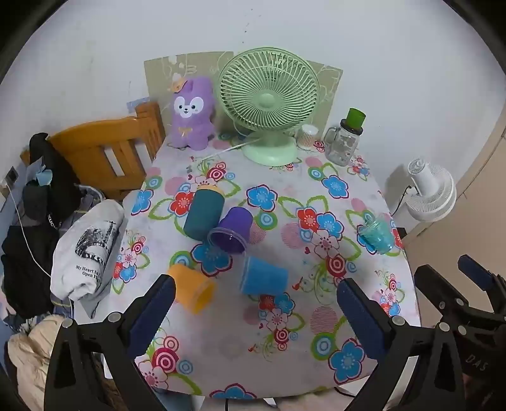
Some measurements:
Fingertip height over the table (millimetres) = 236
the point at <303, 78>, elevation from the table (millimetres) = 276
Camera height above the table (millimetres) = 364
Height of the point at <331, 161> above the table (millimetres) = 0
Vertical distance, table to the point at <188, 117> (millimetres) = 111
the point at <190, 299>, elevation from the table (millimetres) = 68
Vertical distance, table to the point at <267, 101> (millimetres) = 213
